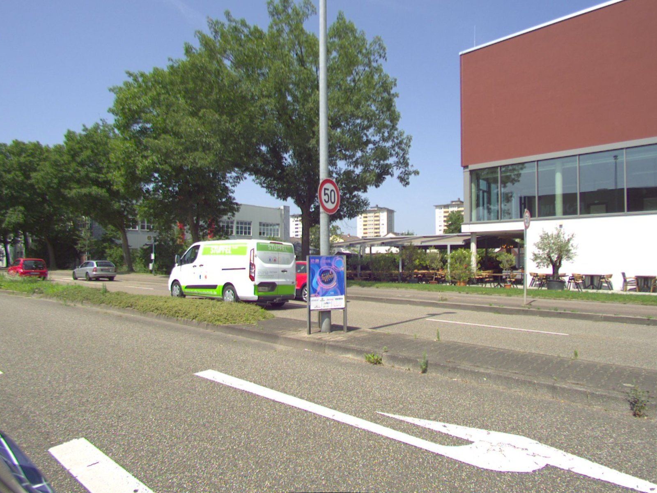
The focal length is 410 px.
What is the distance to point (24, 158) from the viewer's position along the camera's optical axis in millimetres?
50655

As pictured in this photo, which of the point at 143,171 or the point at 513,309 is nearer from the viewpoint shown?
the point at 513,309

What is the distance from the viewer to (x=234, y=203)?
34.4 m

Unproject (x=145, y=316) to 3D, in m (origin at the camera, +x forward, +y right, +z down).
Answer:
(9.66, -4.30, 1.59)

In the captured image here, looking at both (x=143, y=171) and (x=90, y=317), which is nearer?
(x=90, y=317)

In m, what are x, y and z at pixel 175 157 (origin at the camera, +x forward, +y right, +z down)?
(21.89, -8.11, -4.61)

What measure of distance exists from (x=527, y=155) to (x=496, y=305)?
44.1 ft

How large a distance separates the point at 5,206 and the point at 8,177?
3.41 meters

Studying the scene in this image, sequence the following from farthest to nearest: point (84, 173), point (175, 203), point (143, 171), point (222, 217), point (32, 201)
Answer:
point (32, 201), point (84, 173), point (175, 203), point (222, 217), point (143, 171)

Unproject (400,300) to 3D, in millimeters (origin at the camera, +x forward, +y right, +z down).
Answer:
(15144, 2687, 1962)

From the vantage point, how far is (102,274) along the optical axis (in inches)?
1083

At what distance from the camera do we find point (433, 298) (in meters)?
15.5

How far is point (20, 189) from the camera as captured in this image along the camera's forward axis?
161 ft

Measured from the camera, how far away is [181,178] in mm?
26044

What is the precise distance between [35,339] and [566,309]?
12850mm

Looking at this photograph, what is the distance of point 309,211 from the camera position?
81.6 ft

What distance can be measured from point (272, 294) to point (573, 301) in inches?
410

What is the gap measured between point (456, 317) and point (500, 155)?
16.2 m

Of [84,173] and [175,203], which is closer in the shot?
[175,203]

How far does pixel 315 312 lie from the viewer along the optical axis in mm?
11656

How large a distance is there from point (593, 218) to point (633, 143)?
152 inches

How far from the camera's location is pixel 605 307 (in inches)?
483

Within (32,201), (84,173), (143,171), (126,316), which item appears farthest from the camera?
(32,201)
